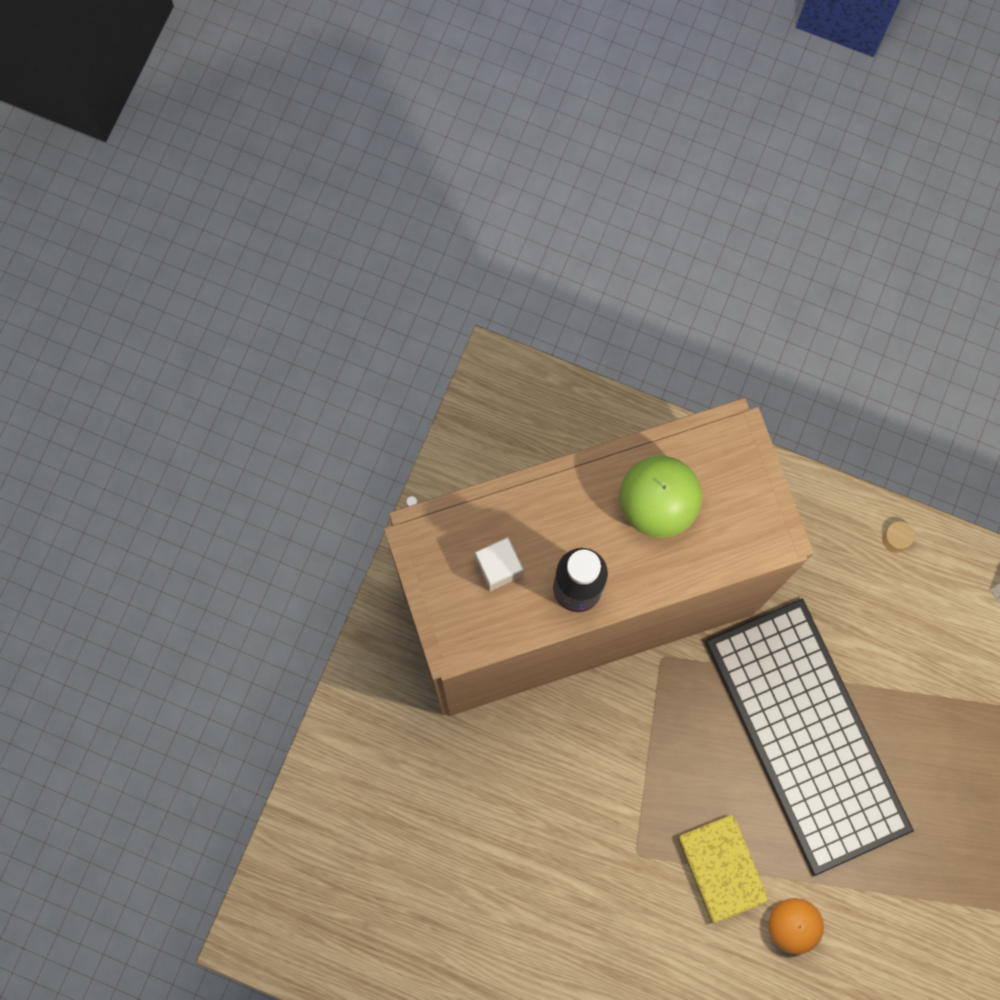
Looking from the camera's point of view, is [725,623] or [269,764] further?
[269,764]

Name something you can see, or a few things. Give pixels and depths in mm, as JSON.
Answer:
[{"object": "keyboard", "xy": [808, 737], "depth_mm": 2070}, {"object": "sponge", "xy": [723, 869], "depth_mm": 2029}]

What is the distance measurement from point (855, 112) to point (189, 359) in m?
1.230

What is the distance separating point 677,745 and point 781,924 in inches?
9.36

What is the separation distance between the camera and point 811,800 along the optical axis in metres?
2.054

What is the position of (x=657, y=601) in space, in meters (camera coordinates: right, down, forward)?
(0.157, 0.101, 1.748)

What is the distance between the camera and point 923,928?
2.042m

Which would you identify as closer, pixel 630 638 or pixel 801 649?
pixel 630 638

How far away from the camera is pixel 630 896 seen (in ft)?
6.720

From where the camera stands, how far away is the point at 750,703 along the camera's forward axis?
2.078 meters

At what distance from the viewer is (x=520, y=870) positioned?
2054 mm

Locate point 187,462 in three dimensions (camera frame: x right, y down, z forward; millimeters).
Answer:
(-520, -62, 2922)

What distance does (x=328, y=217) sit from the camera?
9.897 feet

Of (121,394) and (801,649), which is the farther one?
(121,394)

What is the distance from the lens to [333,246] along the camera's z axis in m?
3.005

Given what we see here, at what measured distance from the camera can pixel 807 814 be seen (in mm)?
2051

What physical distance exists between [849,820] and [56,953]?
4.425 feet

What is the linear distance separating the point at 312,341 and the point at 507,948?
1.265 m
